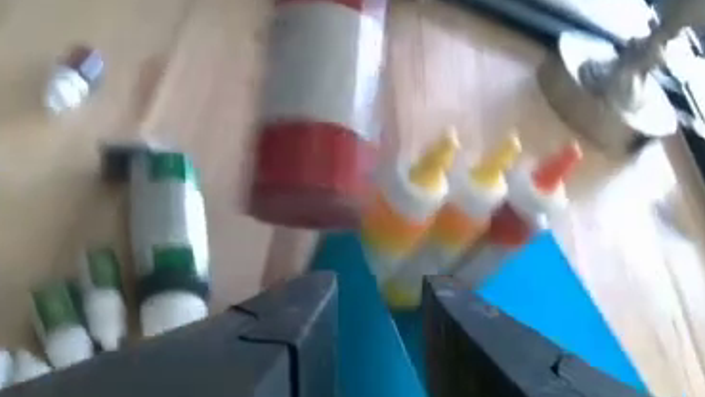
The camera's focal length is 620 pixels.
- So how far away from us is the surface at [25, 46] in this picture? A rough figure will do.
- approximately 34 cm
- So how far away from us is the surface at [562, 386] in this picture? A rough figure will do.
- approximately 7 cm
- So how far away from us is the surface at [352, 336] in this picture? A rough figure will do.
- approximately 27 cm
